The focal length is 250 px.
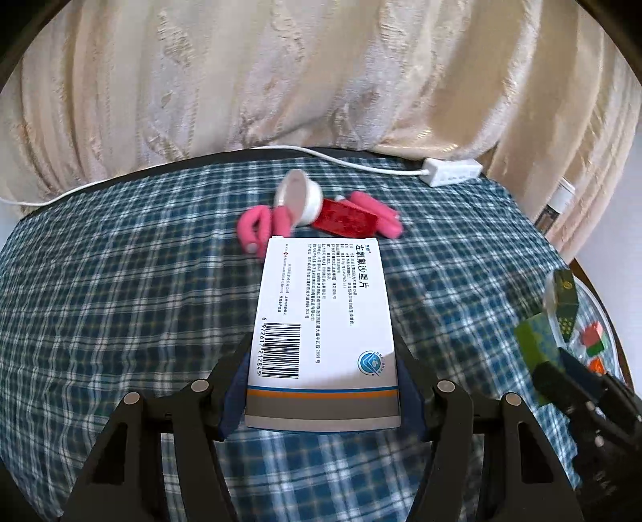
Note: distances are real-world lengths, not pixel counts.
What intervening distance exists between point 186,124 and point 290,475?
466 mm

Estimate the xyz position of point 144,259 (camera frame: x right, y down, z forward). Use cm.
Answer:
(-18.9, -1.4, 21.4)

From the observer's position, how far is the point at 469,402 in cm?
6.3

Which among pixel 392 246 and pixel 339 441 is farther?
pixel 392 246

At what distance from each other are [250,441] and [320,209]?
0.214m

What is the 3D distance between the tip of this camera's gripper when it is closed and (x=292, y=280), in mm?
35

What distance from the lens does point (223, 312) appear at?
18.9cm

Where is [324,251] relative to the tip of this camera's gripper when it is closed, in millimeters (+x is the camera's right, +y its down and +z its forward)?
(2, -46, 1)

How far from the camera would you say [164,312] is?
7.09 inches

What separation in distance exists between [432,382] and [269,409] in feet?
0.209

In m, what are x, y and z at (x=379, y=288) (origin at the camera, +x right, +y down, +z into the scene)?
(0.028, 0.008, 0.120)

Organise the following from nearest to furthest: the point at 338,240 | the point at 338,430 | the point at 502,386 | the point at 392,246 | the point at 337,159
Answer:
1. the point at 338,430
2. the point at 338,240
3. the point at 502,386
4. the point at 392,246
5. the point at 337,159

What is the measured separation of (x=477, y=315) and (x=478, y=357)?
0.049m

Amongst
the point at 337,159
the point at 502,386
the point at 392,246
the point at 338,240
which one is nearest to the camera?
the point at 338,240

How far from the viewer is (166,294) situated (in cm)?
19.2

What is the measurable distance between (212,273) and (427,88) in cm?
47.3

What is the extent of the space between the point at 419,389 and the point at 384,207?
24.2 centimetres

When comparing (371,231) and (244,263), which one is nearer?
(244,263)

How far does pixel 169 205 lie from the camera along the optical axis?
272mm

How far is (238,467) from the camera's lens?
0.115m

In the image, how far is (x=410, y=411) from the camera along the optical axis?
0.251ft

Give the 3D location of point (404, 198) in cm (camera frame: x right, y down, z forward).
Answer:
(12.1, -10.9, 33.9)

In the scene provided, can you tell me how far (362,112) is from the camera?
317 mm

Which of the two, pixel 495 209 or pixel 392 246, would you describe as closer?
pixel 392 246

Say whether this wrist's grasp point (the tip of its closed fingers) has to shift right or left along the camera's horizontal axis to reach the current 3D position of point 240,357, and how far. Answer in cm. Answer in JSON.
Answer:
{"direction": "left", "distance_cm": 3.3}

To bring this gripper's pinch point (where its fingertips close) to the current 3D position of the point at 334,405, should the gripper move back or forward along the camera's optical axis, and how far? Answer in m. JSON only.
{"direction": "back", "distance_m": 0.042}

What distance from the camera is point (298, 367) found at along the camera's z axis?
0.313 feet
